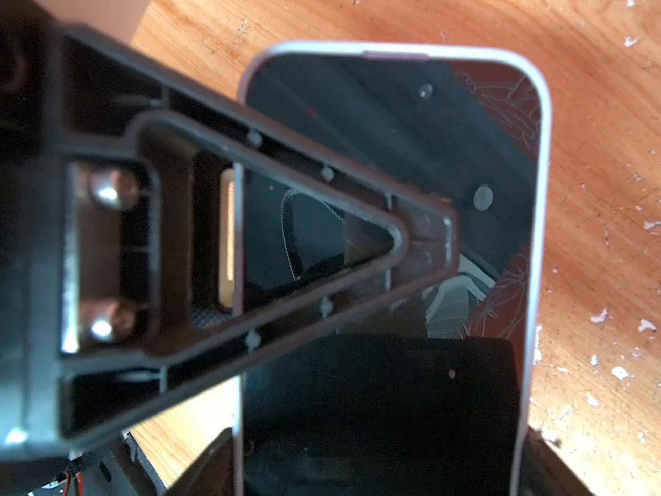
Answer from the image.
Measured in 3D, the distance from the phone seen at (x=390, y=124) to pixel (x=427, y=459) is 0.080 m.
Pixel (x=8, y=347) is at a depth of 0.059 m.
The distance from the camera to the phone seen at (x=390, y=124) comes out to 0.083 m.
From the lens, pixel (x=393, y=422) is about 0.087 m away.
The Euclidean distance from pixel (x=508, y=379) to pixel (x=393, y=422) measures 0.031 m.
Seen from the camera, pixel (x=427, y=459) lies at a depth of 0.086 m.
